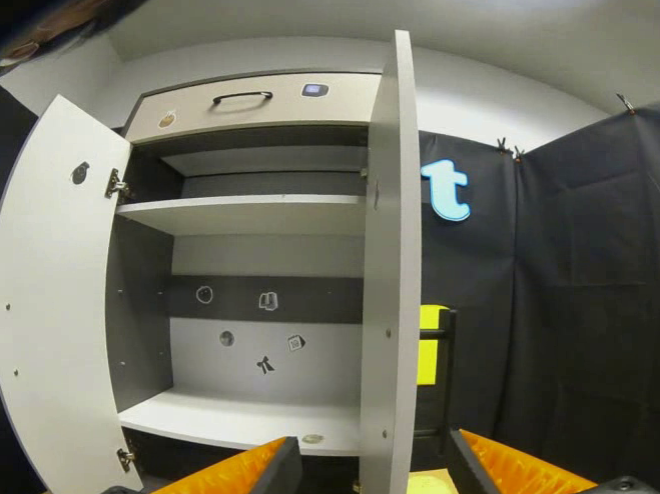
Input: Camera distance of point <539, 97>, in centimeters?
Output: Roughly 165.3 centimeters from the viewpoint.
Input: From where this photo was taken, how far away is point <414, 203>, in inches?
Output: About 8.7 inches from the camera.
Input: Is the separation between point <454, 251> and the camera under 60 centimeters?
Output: No
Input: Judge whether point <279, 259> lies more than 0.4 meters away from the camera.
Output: Yes
